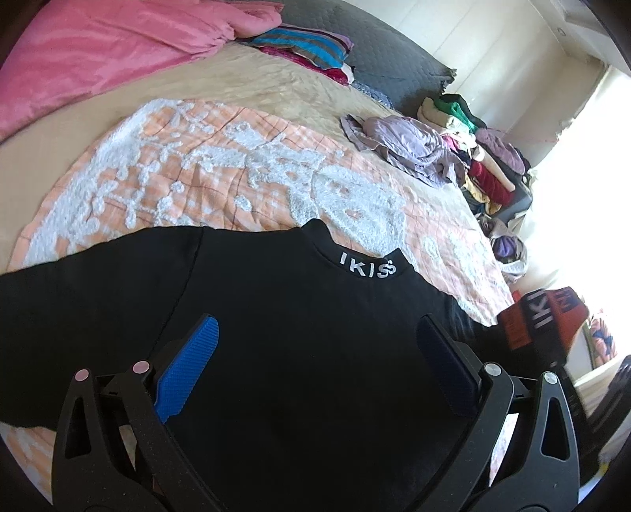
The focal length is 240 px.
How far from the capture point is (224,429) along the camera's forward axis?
12.0 centimetres

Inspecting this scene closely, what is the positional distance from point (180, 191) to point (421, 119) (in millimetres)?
1857

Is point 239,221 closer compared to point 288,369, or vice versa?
point 288,369

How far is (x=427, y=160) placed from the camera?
0.697m

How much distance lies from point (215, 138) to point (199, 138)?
27mm

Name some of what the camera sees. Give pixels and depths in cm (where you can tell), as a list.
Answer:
- pink blanket (99, 59)
- crumpled lilac garment (406, 146): 65.7 cm

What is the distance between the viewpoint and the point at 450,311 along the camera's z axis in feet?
1.018

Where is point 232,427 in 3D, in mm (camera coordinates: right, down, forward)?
(-55, 119, 124)

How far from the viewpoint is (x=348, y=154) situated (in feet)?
1.614

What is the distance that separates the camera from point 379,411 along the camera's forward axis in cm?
17.9

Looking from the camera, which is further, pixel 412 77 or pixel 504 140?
pixel 504 140

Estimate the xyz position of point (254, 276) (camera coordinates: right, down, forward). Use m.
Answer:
(-0.051, 0.021, 0.201)

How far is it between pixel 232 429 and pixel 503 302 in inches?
25.39

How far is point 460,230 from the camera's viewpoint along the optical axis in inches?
22.19

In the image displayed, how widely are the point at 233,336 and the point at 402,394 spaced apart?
0.560 feet

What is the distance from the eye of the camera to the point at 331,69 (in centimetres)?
117.2

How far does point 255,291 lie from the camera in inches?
7.56

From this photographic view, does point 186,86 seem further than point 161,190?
Yes
